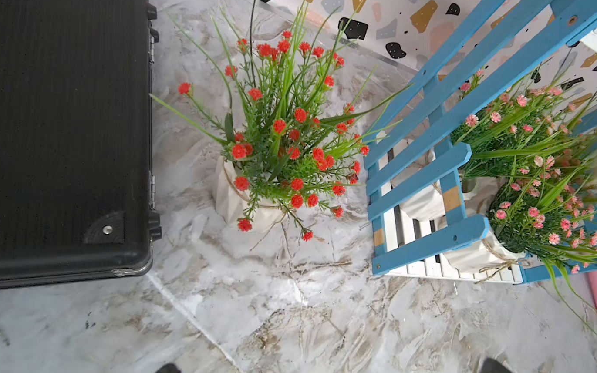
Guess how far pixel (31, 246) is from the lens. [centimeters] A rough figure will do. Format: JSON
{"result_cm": 21}
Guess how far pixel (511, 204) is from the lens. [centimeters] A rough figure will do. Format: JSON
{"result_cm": 29}
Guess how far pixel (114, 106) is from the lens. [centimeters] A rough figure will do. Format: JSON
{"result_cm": 28}
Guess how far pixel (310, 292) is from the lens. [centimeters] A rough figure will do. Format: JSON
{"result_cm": 33}
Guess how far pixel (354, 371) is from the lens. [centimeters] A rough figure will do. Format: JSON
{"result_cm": 31}
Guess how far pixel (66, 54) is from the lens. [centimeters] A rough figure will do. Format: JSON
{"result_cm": 28}
